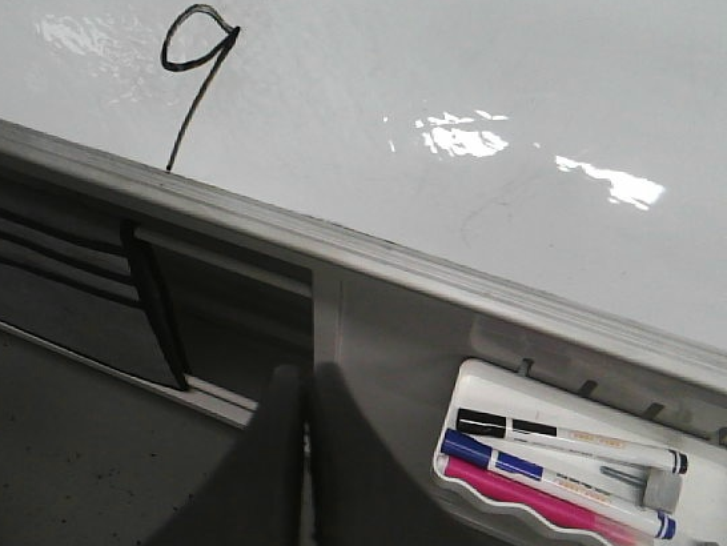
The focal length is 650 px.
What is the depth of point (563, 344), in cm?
32.1
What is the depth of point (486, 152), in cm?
31.2
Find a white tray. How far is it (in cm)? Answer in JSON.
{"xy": [481, 376], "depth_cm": 44.6}
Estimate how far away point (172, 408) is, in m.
1.17
